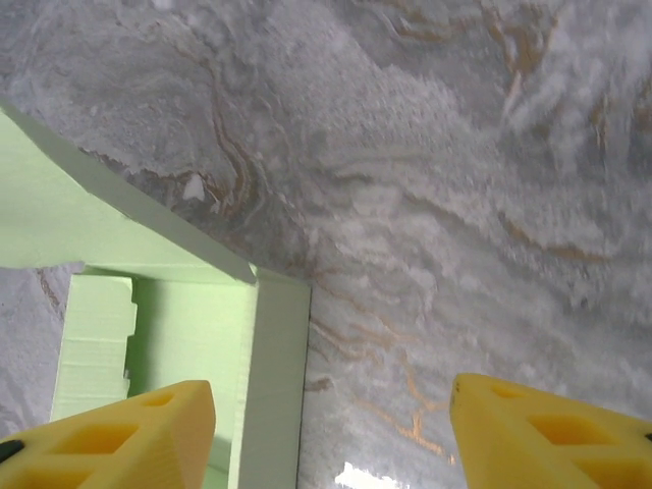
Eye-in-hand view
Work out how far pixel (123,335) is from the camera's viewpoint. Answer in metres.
0.239 m
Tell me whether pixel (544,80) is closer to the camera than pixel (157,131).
Yes
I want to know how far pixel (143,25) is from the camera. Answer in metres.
0.331 m
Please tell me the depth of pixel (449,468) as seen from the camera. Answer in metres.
0.149 m
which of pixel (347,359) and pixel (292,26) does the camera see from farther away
Pixel (292,26)
